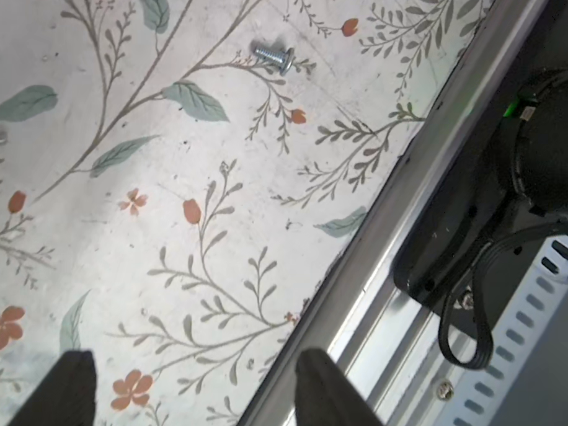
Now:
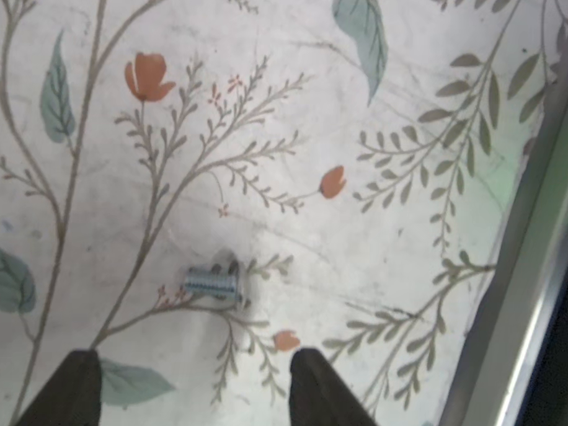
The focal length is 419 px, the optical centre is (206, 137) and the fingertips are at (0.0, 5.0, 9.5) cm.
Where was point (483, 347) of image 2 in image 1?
[406, 169]
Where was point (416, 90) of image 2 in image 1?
out of view
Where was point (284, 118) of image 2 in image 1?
out of view
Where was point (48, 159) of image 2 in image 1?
out of view
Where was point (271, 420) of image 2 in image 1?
[276, 165]
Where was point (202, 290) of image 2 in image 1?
[263, 61]
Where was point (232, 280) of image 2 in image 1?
[284, 60]
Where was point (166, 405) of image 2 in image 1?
[220, 129]
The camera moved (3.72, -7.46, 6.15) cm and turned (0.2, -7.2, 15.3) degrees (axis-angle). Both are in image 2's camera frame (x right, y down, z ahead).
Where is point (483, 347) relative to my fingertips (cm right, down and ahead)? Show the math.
Same point in image 1: (406, 169)
Lens distortion: small
With the camera's turn undone = (406, 169) rotated by (-0.2, 7.2, -15.3) degrees = (476, 108)
Shift in y = 108 − 347 = -239 px
Pixels from centre = 108 − 137 = -29 px
Depth = (focal length × move down − pixels from centre × move ahead) / shift = (419 × (-7.46) − (-29) × 6.15) / (-239) = (-3125.74 − (-178.35)) / (-239) = -2947.39 / (-239) = 12.3 cm
Right of the camera ≈ 8.2 cm
Down from the camera ≈ 5.8 cm
Offset = (right, down, depth) − fingertips = (8.2, 5.8, 12.3) − (0.0, 5.0, 9.5) = (8.2, 0.8, 2.8) cm
Is that point where the fingertips would close? no
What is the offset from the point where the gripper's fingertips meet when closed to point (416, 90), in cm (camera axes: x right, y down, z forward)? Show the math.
Same point in image 1: out of view, so can't triangulate
Depth by eye ≈ 12.1 cm
Right of the camera = (x − centre x) × depth / focal length = (416 − 206) × 12.1 / 419 = 6.1 cm
Down from the camera = (y − centre y) × depth / focal length = (90 − 137) × 12.1 / 419 = -1.4 cm
Offset = (right, down, depth) − fingertips = (6.1, -1.4, 12.1) − (0.0, 5.0, 9.5) = (6.1, -6.4, 2.6) cm
Is that point where the fingertips would close? no
